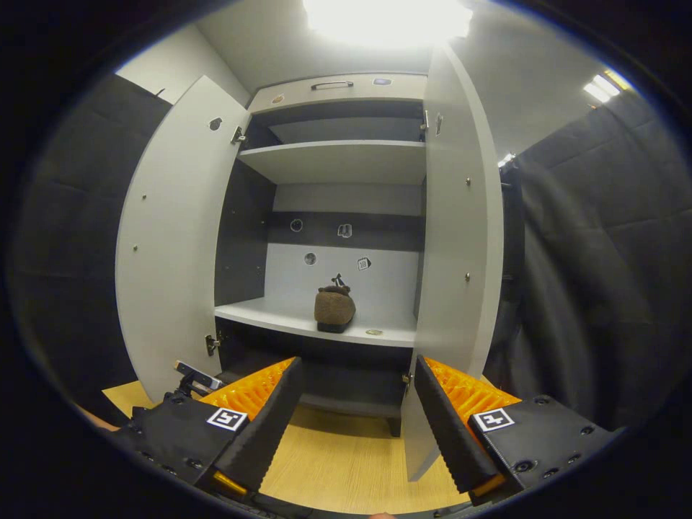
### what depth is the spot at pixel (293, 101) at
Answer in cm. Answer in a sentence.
Along the camera's viewing axis, the spot at pixel (293, 101) is 46.4 cm out.

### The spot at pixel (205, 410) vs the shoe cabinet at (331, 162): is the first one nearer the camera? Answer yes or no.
yes

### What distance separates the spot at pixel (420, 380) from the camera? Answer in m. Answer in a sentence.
The spot at pixel (420, 380) sits 0.126 m from the camera.

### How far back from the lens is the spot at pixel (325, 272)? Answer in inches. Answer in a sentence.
The spot at pixel (325, 272) appears at a camera distance of 28.5 in.

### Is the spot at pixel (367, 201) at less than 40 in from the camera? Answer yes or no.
yes

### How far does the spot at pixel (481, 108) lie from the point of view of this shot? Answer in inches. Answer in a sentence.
In camera coordinates, the spot at pixel (481, 108) has a depth of 5.8 in.

